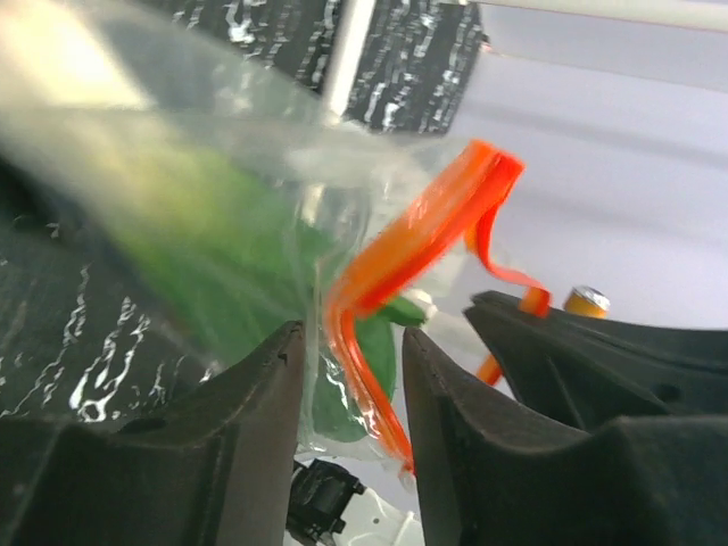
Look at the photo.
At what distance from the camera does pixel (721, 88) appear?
~31.4 in
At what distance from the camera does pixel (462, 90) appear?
~34.6 in
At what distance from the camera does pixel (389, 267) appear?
~6.2 in
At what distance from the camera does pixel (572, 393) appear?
~8.2 in
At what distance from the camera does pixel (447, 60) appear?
~30.5 in
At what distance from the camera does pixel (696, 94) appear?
~31.9 in
